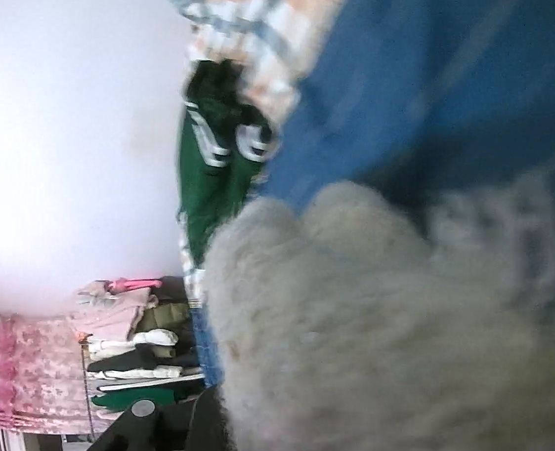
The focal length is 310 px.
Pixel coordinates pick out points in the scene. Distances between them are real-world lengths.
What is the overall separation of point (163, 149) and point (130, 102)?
0.805 ft

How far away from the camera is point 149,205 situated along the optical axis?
1.286 metres

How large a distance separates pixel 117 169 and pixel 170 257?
0.679 metres

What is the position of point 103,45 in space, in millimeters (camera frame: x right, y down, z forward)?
(-542, -541, 689)

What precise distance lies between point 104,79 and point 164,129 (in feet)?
0.998

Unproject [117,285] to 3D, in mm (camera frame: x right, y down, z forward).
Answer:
(-1001, 346, 1689)

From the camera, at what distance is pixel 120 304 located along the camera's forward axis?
5.994ft

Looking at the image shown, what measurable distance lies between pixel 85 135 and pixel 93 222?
0.479m

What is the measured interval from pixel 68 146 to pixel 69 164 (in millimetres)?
84

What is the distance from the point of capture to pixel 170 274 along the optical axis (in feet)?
5.780

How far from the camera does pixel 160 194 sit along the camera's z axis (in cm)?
125.5

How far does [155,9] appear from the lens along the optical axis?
2.159ft

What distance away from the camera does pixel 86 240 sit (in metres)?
1.321

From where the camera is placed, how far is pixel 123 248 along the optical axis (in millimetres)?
1453

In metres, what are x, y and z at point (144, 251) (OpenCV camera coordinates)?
(-0.716, 0.127, 1.522)

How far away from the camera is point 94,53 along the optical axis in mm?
695

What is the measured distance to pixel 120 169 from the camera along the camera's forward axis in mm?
1083
